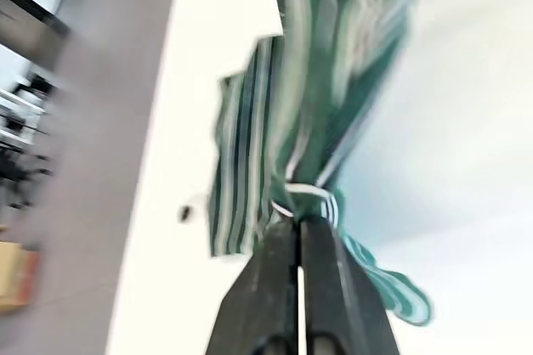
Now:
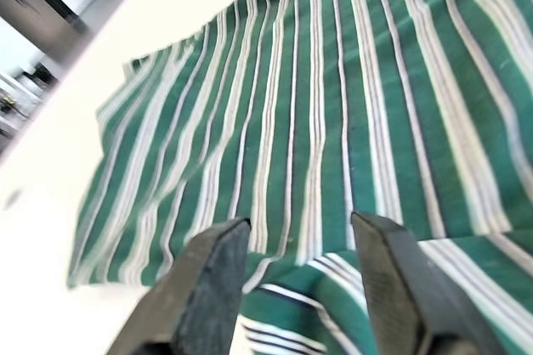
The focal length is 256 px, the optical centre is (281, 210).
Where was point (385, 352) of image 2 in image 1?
on the gripper
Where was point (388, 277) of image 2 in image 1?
on the gripper
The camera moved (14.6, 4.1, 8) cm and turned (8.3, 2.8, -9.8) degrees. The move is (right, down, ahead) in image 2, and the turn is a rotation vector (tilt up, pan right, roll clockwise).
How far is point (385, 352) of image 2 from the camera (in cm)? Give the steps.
In image 1: it moves with the camera, so can't triangulate
Depth by eye ≈ 6.8 cm
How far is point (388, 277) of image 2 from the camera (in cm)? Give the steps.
In image 1: it moves with the camera, so can't triangulate
Depth by eye ≈ 6.4 cm
